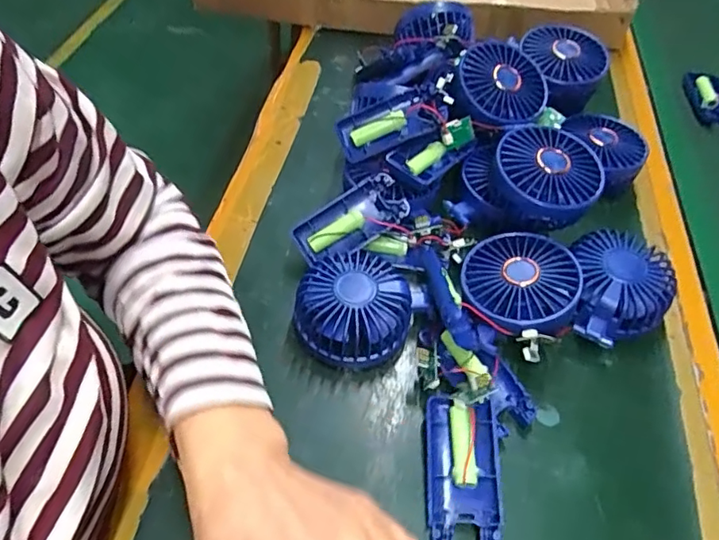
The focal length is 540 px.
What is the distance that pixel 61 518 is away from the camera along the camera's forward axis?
0.236 meters

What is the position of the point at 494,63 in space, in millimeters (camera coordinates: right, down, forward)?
(122, -187, 486)

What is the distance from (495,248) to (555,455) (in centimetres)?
15.5

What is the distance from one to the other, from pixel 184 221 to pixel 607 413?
1.060ft

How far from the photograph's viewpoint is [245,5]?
2.174 feet

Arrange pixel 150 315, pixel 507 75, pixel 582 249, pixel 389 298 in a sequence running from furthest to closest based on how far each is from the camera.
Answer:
pixel 507 75, pixel 582 249, pixel 389 298, pixel 150 315

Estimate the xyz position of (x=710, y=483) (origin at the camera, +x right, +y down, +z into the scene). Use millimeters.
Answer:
(233, 141, 355)

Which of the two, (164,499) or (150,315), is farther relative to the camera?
(164,499)

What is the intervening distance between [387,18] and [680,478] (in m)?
0.566

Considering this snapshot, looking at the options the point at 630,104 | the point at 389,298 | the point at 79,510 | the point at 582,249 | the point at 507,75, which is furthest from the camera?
the point at 630,104

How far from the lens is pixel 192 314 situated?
0.291 m

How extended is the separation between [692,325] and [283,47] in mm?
1776

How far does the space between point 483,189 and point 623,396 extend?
194 millimetres

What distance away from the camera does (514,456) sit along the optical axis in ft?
1.203

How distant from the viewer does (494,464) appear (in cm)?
33.6

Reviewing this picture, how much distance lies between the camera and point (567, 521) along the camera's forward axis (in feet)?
1.117

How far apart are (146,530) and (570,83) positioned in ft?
1.626

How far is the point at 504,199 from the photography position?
443 millimetres

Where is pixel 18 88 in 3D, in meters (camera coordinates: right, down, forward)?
(-0.148, -0.079, 0.233)

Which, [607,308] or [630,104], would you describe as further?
[630,104]

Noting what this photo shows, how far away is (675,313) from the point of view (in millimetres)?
434

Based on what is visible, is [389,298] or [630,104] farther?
[630,104]

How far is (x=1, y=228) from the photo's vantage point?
8.61 inches
